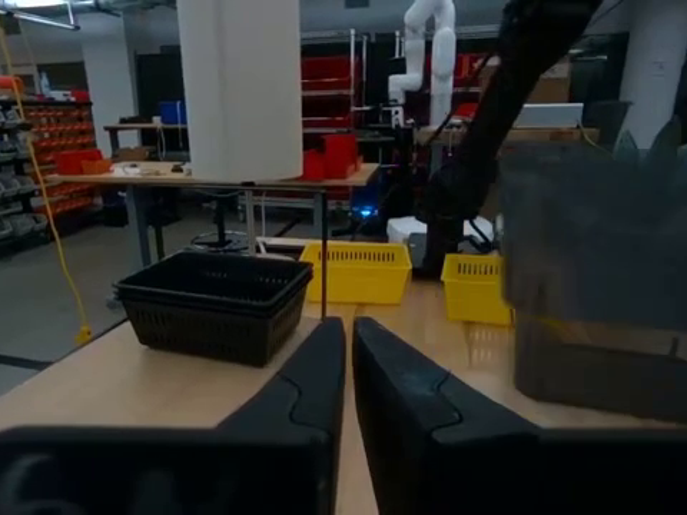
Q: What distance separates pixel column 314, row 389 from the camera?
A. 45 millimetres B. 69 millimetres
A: B
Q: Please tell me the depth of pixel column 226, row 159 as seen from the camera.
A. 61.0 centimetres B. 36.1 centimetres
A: A
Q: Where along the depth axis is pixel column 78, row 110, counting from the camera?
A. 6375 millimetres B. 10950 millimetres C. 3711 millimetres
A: C
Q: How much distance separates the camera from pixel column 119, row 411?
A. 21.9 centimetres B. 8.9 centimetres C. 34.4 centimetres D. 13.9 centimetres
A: C
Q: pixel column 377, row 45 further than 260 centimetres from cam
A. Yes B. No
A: A
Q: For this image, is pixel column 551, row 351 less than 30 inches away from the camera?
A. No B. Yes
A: B
